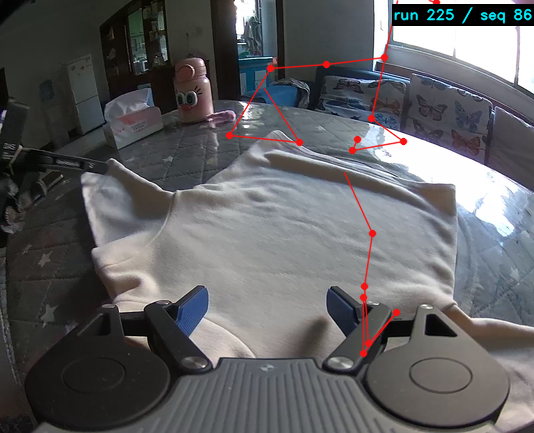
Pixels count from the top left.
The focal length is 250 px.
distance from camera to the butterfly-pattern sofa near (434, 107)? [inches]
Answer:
Around 46.3 in.
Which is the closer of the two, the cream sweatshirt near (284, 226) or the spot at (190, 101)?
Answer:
Looks like the cream sweatshirt near (284, 226).
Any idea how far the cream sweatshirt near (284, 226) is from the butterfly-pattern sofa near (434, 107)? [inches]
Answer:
Roughly 63.8 in in a straight line.
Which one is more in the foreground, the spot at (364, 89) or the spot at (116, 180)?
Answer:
That would be the spot at (116, 180).
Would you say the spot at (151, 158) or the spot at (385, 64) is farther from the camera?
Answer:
The spot at (385, 64) is further away.
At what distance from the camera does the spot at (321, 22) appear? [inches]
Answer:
Estimated at 55.8 in.
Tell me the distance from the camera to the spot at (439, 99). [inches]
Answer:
It's about 44.7 in away.
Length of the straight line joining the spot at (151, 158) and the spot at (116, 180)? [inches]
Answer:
The distance is about 4.0 in.
